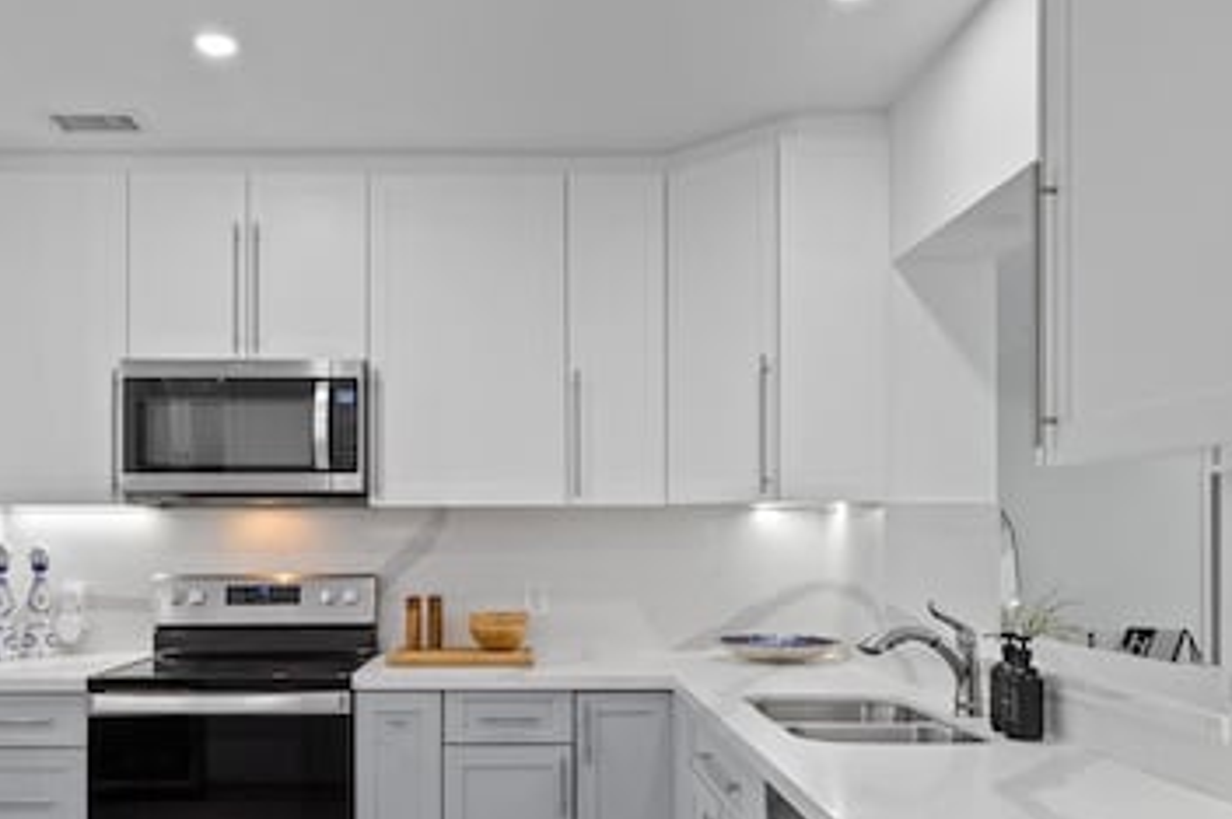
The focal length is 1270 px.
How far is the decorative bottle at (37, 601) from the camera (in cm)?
406.2
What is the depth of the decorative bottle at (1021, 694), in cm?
243.0
